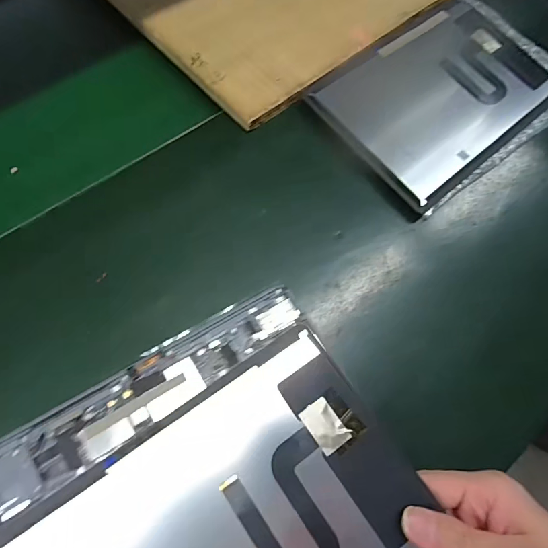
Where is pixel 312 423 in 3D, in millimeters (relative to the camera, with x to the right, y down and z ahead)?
(24, 95, 241)

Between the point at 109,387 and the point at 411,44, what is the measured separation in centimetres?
44.3

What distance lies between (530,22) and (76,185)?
589 mm

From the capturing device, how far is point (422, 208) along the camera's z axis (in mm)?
358

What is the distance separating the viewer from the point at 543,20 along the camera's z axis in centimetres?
51.4

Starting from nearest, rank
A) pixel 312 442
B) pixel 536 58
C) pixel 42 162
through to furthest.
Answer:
pixel 312 442 → pixel 42 162 → pixel 536 58

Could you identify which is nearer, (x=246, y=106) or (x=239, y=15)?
(x=246, y=106)

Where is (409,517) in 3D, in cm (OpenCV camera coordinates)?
(7.7, 13.9, 21.7)

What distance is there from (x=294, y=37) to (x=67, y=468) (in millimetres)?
430

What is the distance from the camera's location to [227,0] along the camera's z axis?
41.7 centimetres

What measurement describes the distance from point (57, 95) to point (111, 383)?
12.20 inches

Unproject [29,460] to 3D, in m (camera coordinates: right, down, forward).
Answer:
(-0.156, 0.119, 0.233)

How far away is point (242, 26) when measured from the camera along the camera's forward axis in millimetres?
406

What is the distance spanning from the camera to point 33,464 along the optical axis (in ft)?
0.764

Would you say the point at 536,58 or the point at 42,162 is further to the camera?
the point at 536,58

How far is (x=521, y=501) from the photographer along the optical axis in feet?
0.721

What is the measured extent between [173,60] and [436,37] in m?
0.280

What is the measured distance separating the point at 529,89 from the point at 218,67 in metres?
0.329

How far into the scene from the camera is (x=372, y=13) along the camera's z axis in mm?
432

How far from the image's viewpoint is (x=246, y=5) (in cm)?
41.6

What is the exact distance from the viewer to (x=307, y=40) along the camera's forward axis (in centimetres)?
40.6

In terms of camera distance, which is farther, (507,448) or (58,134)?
(58,134)

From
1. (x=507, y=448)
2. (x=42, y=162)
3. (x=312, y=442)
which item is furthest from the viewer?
(x=42, y=162)
